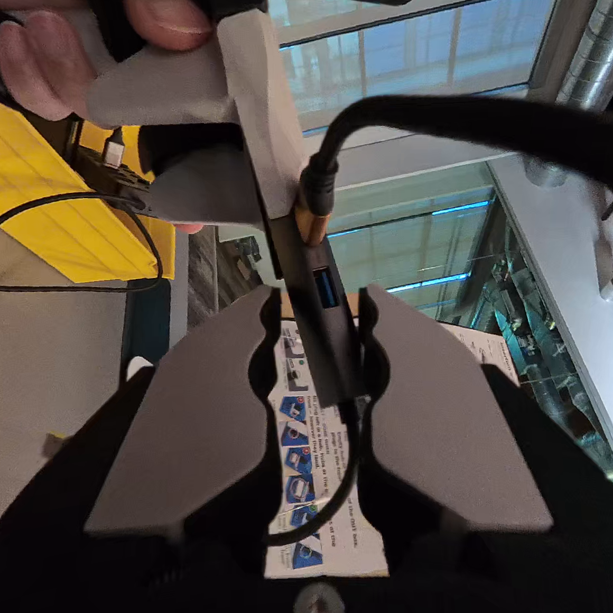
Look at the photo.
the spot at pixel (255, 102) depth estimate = 11.6 cm
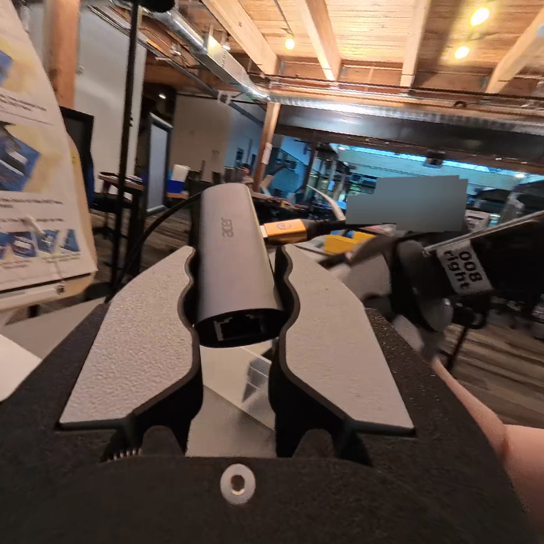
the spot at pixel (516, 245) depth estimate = 21.2 cm
